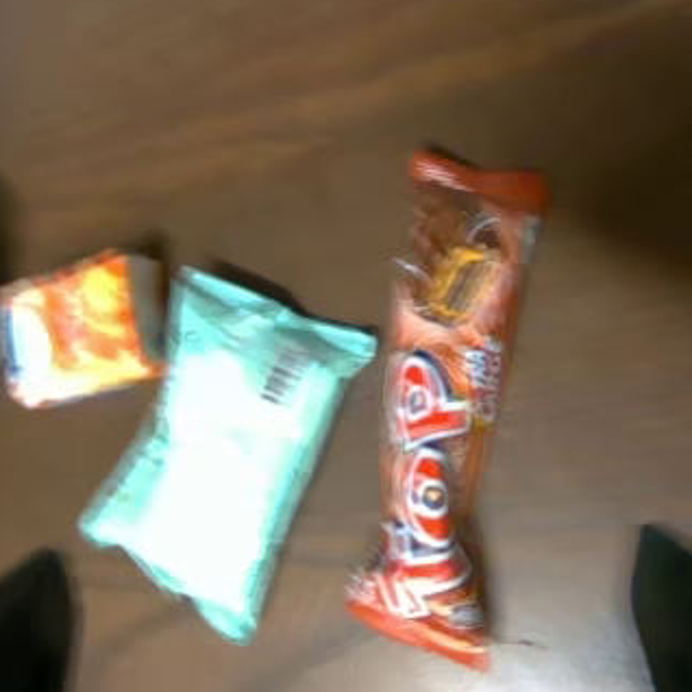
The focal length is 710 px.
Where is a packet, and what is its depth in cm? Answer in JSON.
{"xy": [196, 501], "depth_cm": 26.9}
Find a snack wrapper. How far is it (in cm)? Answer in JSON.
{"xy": [482, 207], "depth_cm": 25.5}
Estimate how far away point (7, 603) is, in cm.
7.7
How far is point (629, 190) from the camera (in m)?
0.25
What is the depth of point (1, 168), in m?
0.38
